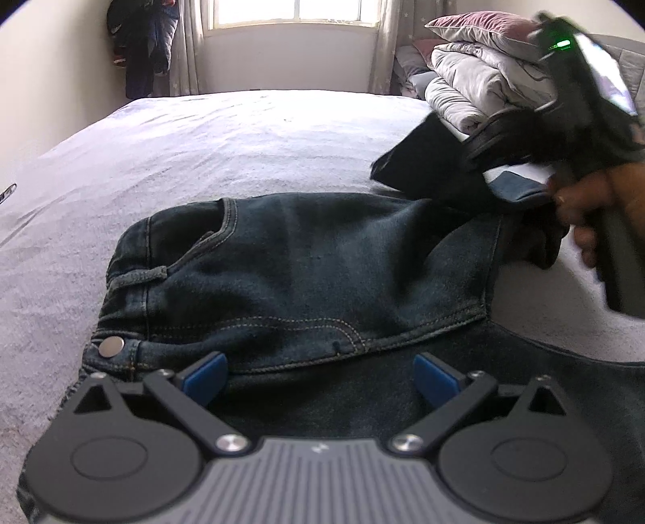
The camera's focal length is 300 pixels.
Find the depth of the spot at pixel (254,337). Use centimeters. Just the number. 15.4
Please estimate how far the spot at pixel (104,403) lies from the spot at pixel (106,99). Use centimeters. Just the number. 226.7
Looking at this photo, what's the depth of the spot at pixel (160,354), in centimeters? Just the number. 13.6
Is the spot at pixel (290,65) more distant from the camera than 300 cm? Nope.
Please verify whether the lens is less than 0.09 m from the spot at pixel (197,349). Nope.
